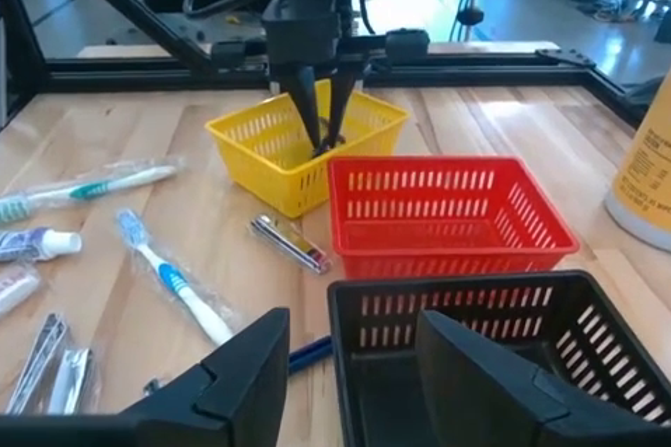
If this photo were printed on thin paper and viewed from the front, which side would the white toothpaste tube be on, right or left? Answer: Left
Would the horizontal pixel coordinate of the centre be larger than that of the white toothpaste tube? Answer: Yes
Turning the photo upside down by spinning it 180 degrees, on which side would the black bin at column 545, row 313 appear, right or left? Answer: Left
